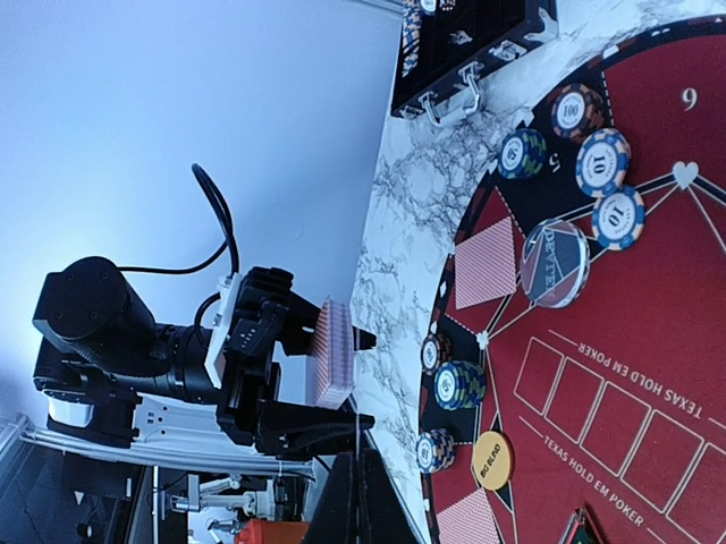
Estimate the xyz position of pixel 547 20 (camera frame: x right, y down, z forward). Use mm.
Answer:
(154, -197, 242)

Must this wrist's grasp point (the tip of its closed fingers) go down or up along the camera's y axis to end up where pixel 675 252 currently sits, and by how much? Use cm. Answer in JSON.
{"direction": "up", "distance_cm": 6.1}

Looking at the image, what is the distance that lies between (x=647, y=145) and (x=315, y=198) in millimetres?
589

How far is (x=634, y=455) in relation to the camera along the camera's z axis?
157 mm

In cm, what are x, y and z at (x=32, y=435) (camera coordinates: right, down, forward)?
(-73.4, 38.0, 62.6)

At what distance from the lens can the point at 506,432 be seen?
0.266 metres

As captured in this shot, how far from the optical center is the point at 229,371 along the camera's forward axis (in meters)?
0.238

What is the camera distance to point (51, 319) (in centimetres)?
18.2

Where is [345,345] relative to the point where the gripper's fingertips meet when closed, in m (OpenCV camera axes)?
(-0.006, -0.006, 0.140)

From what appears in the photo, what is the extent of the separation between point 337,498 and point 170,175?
2.241ft

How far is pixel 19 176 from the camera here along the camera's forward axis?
550 millimetres

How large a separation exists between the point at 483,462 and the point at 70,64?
2.826ft

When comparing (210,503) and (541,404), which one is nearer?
(541,404)

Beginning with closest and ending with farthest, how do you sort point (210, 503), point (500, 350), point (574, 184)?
1. point (574, 184)
2. point (500, 350)
3. point (210, 503)

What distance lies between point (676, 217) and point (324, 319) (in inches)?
8.64

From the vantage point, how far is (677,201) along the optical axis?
0.155m

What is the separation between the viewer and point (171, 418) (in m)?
0.479

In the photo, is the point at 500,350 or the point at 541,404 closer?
the point at 541,404

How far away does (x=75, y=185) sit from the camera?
1.934ft

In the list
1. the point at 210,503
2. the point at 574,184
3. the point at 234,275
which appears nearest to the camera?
the point at 234,275

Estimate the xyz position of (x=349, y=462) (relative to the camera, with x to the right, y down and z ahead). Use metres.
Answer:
(-0.001, 0.047, 0.088)

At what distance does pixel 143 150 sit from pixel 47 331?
522 mm

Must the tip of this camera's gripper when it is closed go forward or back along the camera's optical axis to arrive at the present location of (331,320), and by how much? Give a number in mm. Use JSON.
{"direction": "forward", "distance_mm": 149}

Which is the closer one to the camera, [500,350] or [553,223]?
[553,223]

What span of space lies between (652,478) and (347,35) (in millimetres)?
758

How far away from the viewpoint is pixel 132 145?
23.60 inches

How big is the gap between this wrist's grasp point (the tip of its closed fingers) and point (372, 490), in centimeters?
2.1
